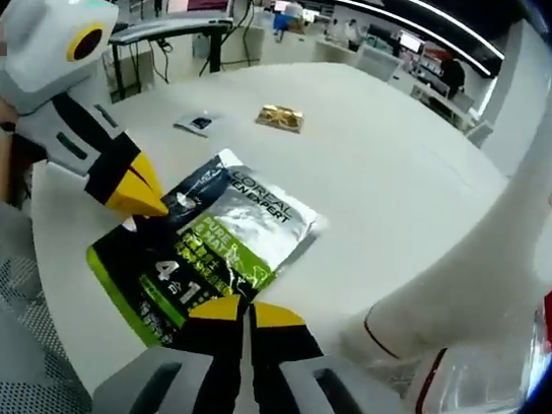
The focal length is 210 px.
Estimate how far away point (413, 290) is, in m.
0.067
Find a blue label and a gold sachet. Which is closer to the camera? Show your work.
Blue label: at (197, 123), depth ≈ 25.8 cm
Gold sachet: at (280, 116), depth ≈ 29.0 cm
Comparison: 25.8 < 29.0
Closer to the camera: blue label
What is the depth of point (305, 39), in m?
1.884
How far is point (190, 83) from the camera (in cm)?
37.1
